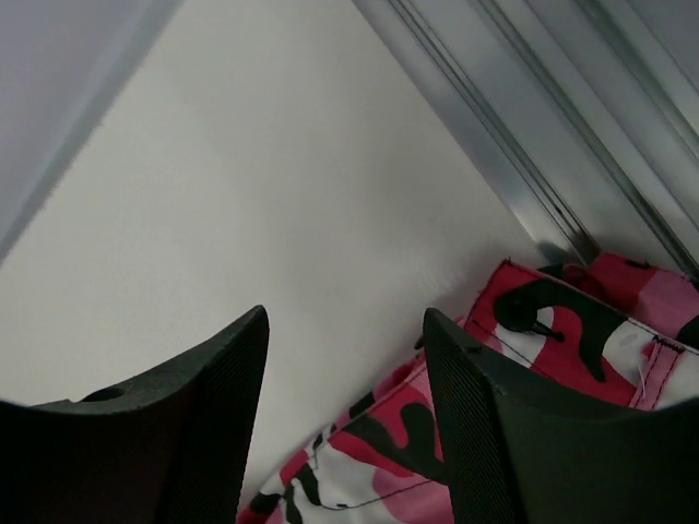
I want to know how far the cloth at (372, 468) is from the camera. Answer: Depth: 22.9 cm.
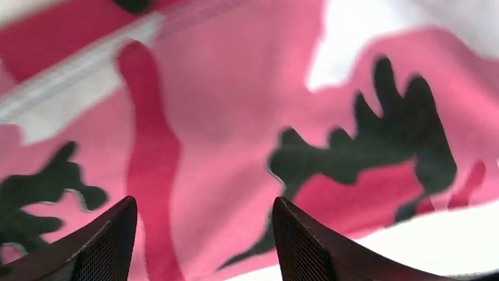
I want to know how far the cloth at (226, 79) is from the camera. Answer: Depth: 15.5 cm.
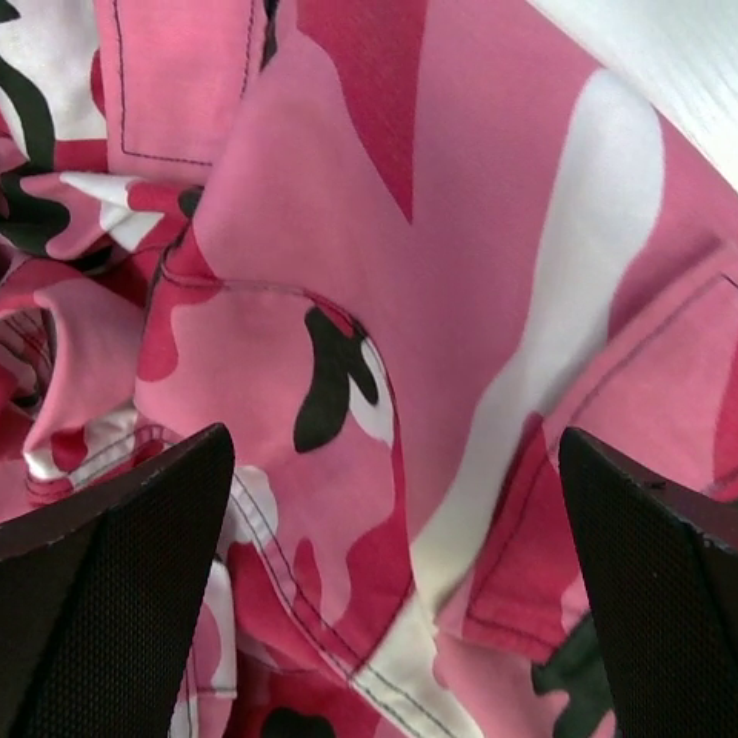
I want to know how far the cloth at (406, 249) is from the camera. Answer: Depth: 16.1 cm.
